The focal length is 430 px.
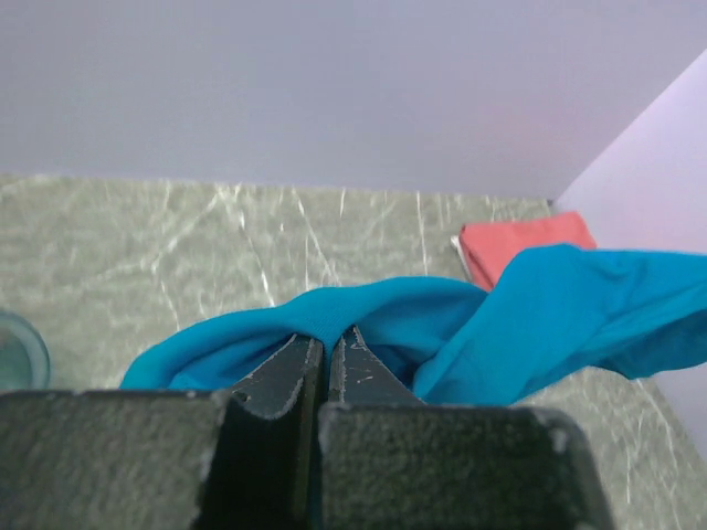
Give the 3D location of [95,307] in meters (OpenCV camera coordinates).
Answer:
(-0.304, 0.047, 0.508)

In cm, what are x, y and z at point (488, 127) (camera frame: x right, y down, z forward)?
(22.8, -23.4, 71.8)

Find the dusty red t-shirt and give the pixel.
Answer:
[525,244]

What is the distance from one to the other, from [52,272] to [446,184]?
2.111ft

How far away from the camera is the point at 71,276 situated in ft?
1.703

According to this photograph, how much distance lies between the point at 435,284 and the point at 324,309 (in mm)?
53

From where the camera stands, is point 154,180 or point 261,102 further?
point 154,180

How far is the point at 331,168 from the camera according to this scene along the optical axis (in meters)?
0.714

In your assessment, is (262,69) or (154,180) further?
(154,180)

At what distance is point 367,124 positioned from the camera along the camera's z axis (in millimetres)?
653

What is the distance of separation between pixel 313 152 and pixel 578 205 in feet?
1.937

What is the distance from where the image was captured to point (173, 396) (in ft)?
0.111

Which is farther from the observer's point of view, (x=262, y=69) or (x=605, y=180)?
(x=605, y=180)

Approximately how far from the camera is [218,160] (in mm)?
645

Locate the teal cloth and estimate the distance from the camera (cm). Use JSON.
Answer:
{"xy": [552, 320], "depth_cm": 18.9}

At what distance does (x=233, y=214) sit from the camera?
0.648 metres

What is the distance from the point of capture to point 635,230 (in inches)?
31.32

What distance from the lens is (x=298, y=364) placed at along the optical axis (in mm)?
94

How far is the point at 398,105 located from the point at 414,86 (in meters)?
0.035
